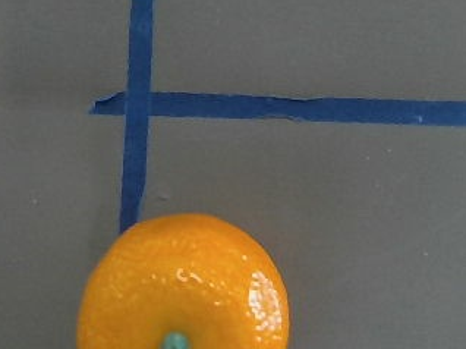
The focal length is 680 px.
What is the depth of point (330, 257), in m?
0.270
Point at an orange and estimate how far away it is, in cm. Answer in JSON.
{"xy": [183, 320], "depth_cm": 21.6}
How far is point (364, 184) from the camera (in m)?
0.271
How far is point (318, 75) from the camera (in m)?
0.275
